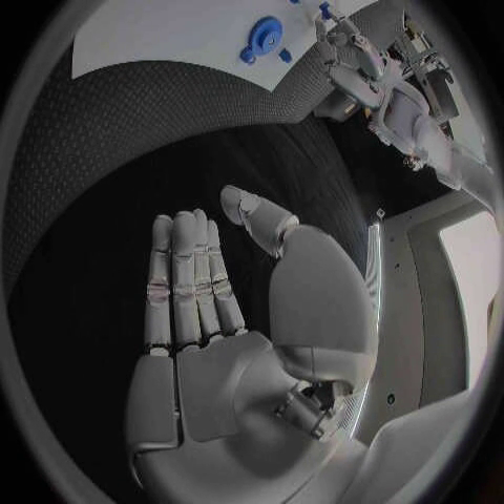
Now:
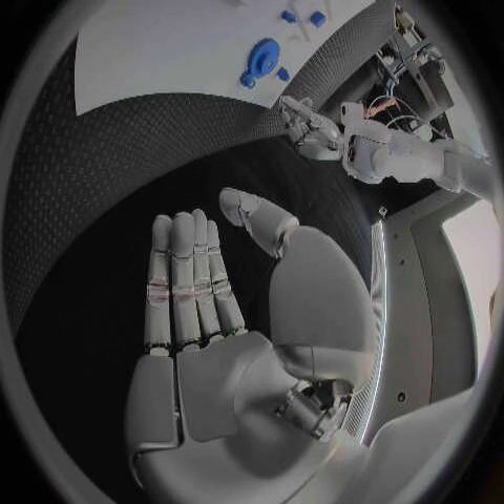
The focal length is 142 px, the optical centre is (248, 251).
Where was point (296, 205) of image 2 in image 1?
[296, 200]
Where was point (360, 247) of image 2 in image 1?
[357, 247]
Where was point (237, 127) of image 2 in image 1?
[236, 107]
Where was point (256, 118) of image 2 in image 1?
[256, 98]
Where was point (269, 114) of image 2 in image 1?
[269, 96]
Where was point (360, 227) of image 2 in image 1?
[358, 227]
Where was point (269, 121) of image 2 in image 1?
[270, 106]
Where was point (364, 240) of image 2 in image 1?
[362, 242]
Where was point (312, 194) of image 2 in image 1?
[311, 190]
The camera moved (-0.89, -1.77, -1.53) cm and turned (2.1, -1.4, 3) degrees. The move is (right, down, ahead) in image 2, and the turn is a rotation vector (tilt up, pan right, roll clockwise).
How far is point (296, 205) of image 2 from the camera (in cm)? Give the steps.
Match in image 1: (296, 200)
Lens distortion: too large to triangulate
Depth by eye ~ 108.6 cm
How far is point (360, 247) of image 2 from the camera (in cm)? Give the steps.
Match in image 1: (357, 247)
Lens distortion: too large to triangulate
Depth by eye ~ 178.1 cm
